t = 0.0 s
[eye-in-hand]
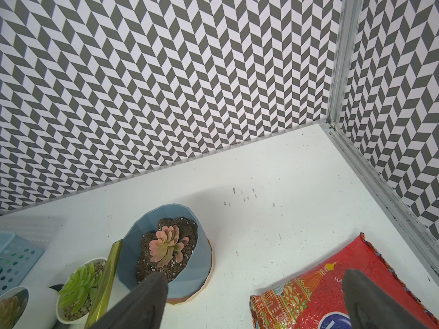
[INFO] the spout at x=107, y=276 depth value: 11.2 inches.
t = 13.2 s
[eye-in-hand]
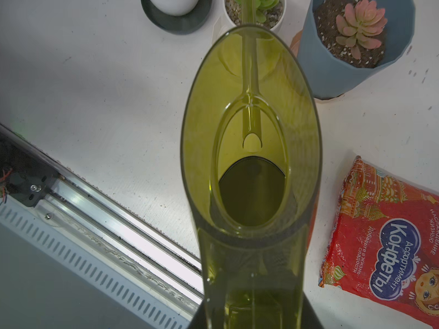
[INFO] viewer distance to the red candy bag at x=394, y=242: 10.1 inches.
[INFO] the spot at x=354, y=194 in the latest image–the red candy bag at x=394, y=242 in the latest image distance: 3.5 inches.
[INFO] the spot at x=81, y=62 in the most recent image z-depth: 14.6 inches.
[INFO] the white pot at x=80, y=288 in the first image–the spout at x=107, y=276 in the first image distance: 2.7 inches.
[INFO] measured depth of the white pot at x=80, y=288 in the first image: 12.3 inches.
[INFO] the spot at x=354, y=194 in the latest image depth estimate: 11.3 inches.
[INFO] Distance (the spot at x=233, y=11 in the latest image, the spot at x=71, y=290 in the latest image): 18.9 inches.
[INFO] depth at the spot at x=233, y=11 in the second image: 10.4 inches.
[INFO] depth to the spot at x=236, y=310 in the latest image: 2.3 inches.
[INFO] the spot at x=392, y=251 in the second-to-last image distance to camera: 11.6 inches.
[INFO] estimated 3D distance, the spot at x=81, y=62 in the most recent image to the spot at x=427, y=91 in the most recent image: 25.9 inches.
